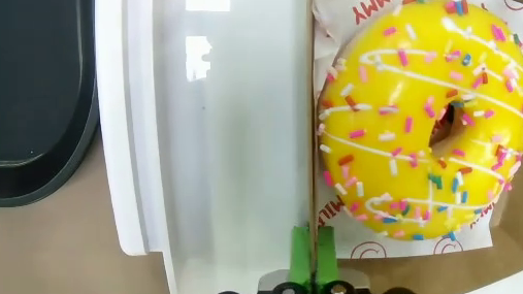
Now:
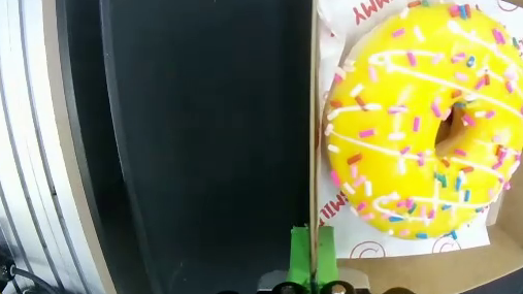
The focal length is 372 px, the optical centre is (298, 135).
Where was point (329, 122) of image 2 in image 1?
moved
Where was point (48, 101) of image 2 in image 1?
out of view
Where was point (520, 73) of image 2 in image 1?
moved
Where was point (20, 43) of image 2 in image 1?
out of view
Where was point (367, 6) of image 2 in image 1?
moved
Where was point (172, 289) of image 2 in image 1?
out of view
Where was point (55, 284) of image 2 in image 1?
out of view
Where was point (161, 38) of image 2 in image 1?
out of view
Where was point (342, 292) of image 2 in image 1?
on the gripper
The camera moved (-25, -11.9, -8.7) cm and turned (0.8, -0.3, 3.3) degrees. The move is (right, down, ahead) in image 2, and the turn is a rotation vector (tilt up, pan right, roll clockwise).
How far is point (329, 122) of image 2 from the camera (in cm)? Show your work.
Same point in image 1: it moved, so can't triangulate
Depth by eye ≈ 12.2 cm
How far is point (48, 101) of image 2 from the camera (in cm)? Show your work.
Same point in image 1: out of view, so can't triangulate
Depth by eye ≈ 24.9 cm
